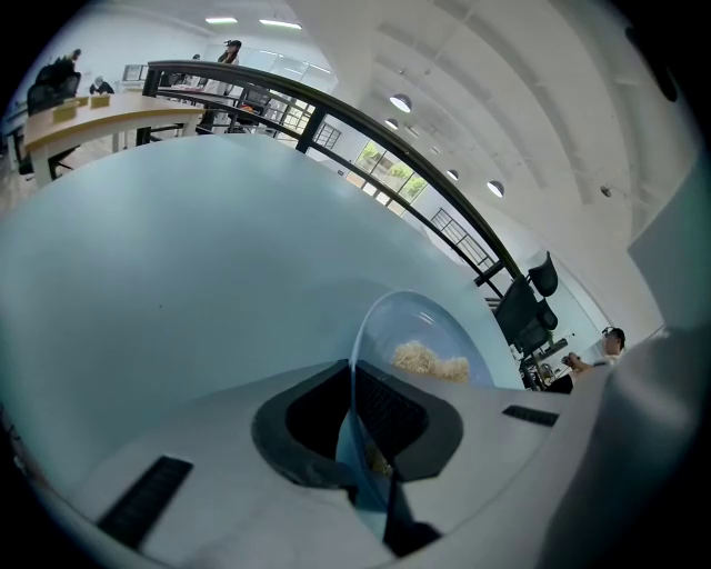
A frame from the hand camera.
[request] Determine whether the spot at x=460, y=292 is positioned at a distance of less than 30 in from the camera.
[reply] yes
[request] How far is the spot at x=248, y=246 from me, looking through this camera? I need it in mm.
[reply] The camera is 138 mm from the spot at x=248, y=246.
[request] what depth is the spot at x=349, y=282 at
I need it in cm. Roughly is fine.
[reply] The depth is 19 cm.
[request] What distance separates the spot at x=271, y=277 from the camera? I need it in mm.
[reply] Around 133 mm.
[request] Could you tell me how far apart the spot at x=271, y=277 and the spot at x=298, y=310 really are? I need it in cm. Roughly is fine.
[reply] I get 4 cm.
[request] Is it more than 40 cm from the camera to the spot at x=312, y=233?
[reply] no
